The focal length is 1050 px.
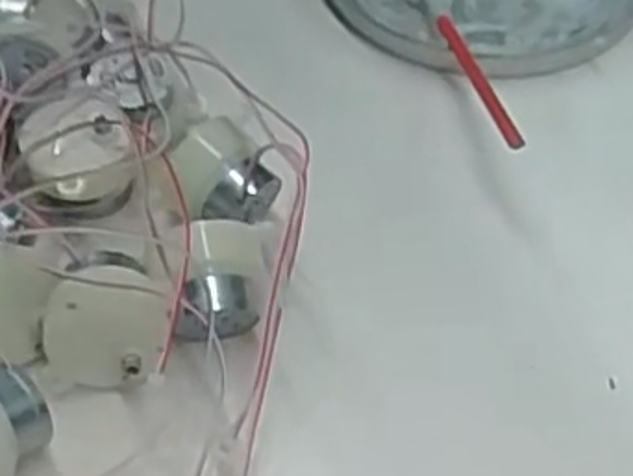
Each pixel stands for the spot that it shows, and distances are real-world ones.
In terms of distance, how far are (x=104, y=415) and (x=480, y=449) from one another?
103 mm

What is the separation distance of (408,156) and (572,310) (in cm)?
8.2

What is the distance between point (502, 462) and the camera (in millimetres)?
279

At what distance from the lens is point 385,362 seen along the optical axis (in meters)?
0.296

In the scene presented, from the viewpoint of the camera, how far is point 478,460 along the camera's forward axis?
27.9 cm

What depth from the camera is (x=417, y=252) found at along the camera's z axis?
0.327 m

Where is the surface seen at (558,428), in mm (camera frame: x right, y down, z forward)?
(67, 53, 284)

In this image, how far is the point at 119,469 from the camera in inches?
11.15

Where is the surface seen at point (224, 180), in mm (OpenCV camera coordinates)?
(-26, -17, 317)

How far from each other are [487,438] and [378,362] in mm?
38

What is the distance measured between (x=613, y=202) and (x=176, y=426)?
157mm

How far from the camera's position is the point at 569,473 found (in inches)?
10.89

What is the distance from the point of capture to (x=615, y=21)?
39.9cm

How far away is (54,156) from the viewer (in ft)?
1.057

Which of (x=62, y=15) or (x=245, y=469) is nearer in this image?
(x=245, y=469)

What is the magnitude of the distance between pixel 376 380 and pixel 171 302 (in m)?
0.060

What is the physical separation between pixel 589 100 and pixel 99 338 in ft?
0.643

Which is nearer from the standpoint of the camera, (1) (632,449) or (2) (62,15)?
(1) (632,449)

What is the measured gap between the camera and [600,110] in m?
0.375

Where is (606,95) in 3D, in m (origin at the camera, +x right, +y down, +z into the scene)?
(0.106, -0.053, 0.380)
